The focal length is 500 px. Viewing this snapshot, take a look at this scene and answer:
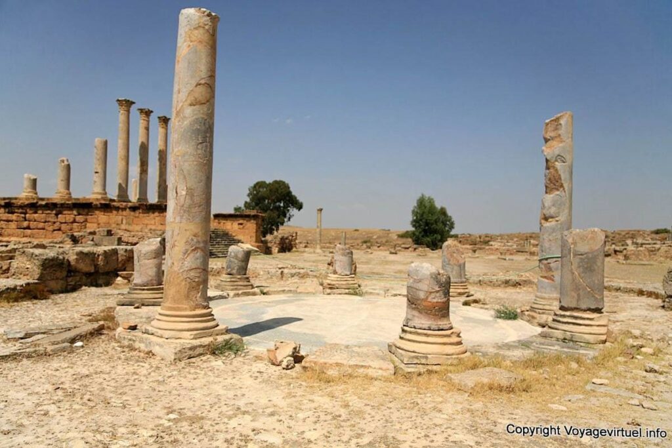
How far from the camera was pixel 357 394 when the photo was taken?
5.40 meters

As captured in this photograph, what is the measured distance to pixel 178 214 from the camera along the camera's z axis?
7.48 metres

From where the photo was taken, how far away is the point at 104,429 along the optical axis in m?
4.35

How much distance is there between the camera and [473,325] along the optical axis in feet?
32.2

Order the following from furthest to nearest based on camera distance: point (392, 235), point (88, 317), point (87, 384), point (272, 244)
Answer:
point (392, 235) > point (272, 244) > point (88, 317) > point (87, 384)

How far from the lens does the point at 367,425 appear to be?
15.0ft

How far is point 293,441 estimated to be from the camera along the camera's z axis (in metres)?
4.24

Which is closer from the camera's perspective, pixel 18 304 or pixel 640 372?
pixel 640 372

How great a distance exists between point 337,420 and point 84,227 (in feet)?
80.9

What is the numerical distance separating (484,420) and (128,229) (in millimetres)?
24374

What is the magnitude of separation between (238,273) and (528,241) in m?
33.6

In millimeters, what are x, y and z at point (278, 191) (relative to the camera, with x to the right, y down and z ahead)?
(-6124, -3499, 53562)

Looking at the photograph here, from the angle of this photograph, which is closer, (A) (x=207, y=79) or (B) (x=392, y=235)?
(A) (x=207, y=79)

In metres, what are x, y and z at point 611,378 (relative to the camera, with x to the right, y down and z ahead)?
(3.38, 1.89, 6.17)

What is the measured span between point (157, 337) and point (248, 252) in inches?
279

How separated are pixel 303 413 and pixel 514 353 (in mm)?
3714

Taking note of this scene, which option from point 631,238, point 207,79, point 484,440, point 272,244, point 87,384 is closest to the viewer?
point 484,440

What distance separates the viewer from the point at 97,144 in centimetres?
2748

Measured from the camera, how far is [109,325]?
8773mm

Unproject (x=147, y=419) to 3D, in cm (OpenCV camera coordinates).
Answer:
(-174, 181, 464)

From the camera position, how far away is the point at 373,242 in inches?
2098

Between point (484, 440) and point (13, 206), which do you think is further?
point (13, 206)

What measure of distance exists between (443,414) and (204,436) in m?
2.23
